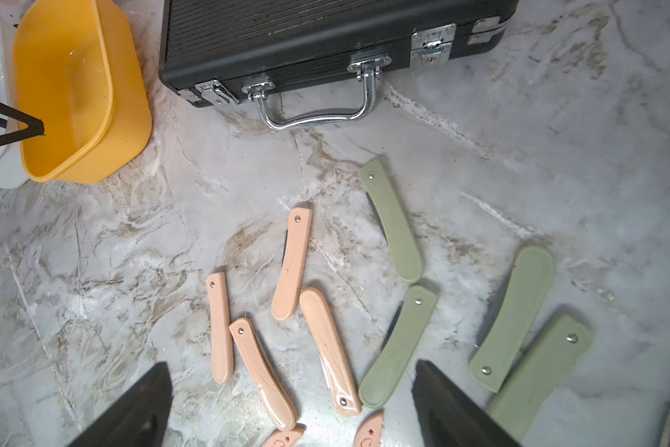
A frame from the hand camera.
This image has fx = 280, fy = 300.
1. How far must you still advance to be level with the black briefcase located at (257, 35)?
Roughly 20.6 cm.
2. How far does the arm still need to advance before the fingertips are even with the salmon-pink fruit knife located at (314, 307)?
Roughly 12.1 cm ahead of the tips.
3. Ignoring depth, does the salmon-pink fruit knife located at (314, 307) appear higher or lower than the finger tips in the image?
The salmon-pink fruit knife located at (314, 307) is higher in the image.
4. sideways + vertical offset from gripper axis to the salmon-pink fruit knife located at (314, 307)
It's 1.6 cm right and 8.3 cm down.
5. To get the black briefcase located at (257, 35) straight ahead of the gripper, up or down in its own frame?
You'd move up.
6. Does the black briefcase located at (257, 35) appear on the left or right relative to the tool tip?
Left.
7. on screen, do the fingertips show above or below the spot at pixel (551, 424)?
The fingertips appear above the spot at pixel (551, 424) in the picture.
